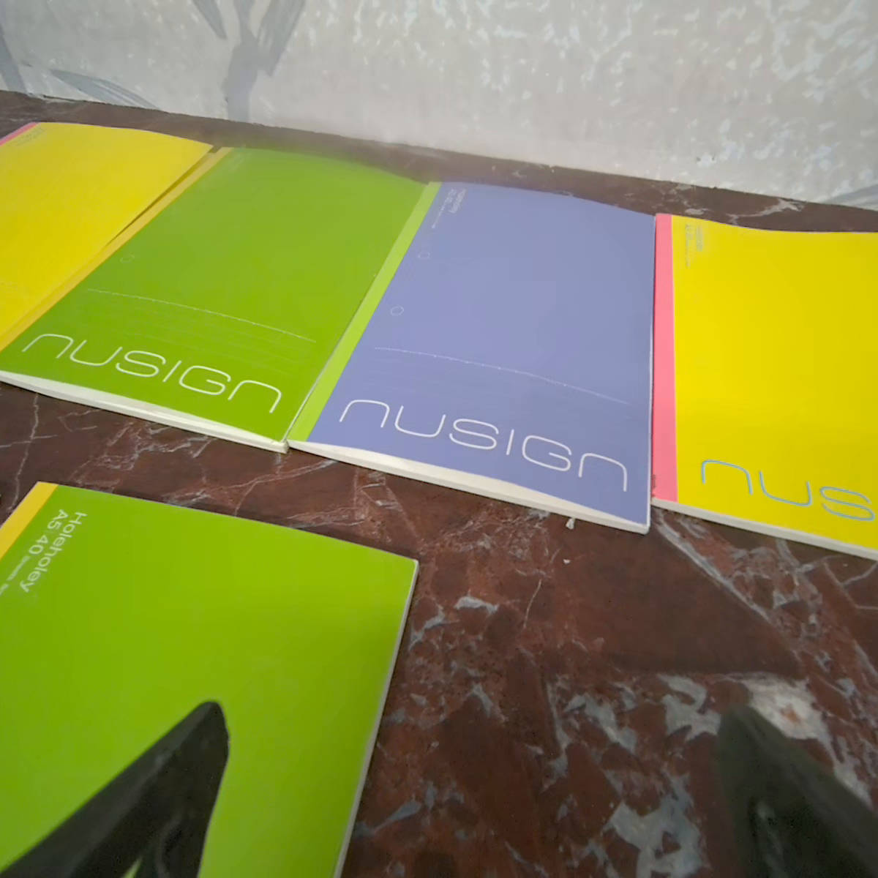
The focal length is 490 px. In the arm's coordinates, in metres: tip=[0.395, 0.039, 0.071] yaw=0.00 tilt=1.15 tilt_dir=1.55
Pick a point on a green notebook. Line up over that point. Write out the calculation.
Green notebook: pixel (125, 668)
Spot straight below the gripper: (466, 774)
Offset right in the image ~ -0.106 m
Offset up in the image ~ 0.024 m
Image right, in the arm's axes = (cos(yaw), sin(yaw)) = (cos(0.00), sin(0.00)) = (1.000, 0.000)
Image up, in the arm's axes = (-sin(yaw), cos(yaw)) = (0.000, 1.000)
Move = offset right * image right + offset up * image up = -0.106 * (1.000, 0.000) + 0.024 * (0.000, 1.000) = (-0.106, 0.024) m
Target = tip + move = (0.395, 0.039) + (-0.106, 0.024) = (0.289, 0.063) m
Distance to move = sqrt((-0.106)**2 + 0.024**2) = 0.109 m
Lined up already (within 0.02 m)? 0.109 >= 0.02, so no
